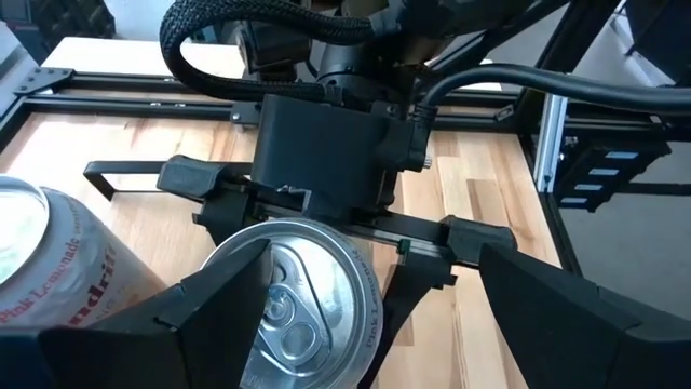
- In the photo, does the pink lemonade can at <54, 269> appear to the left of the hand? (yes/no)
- yes
